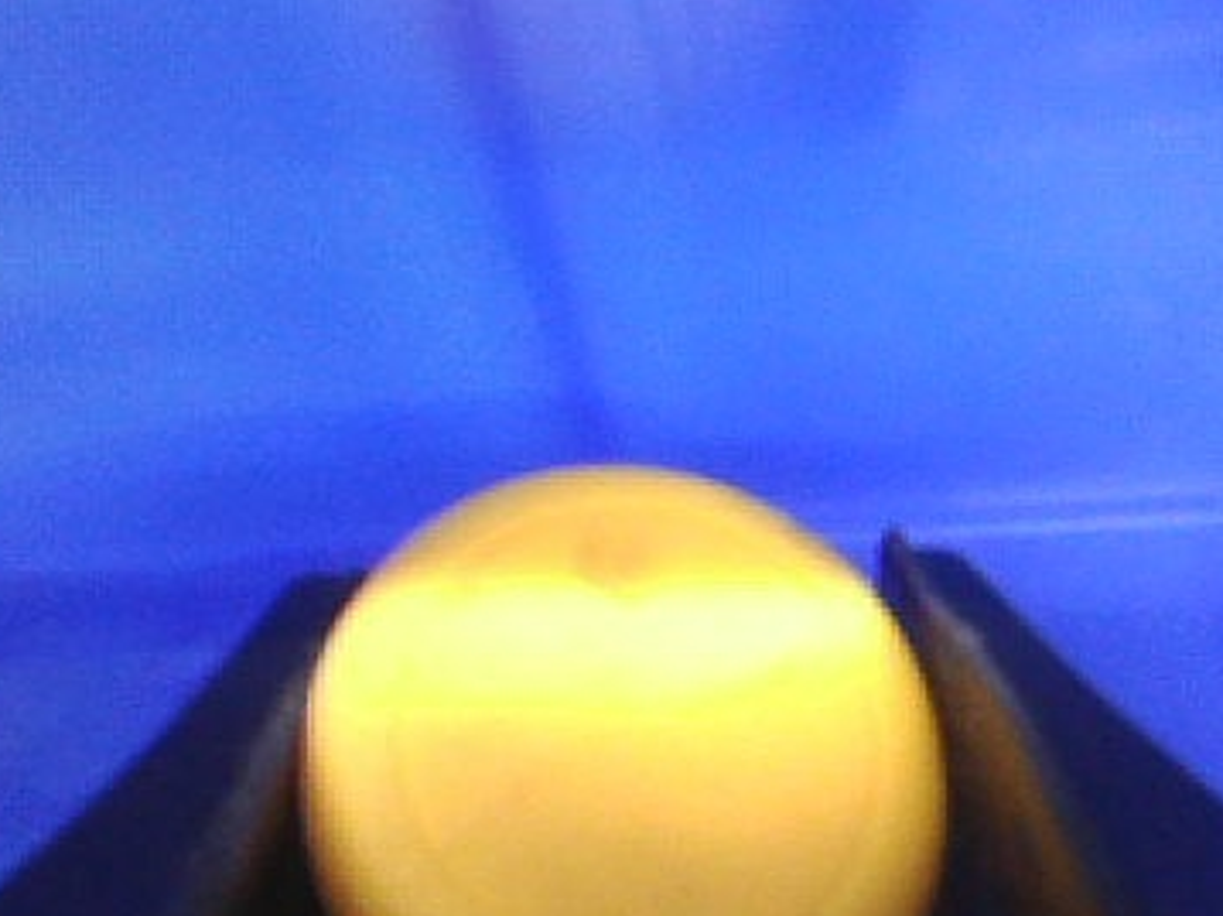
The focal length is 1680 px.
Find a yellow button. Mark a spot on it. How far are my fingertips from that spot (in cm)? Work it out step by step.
Where the fingertips would meet: pixel (637, 693), depth ≈ 11.7 cm
Yellow button: pixel (623, 791), depth ≈ 9.1 cm
Forward = object depth − fingertip depth = 9.1 − 11.7 = -2.6 cm
Right of the fingertips ≈ -0.1 cm
Down from the fingertips ≈ -0.2 cm
Distance = √(forward² + right² + down²) = √((-2.6)² + (-0.1)² + (-0.2)²) = 2.6 cm
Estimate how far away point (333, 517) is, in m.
0.175
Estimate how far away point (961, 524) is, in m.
0.179
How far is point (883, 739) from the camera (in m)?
0.094
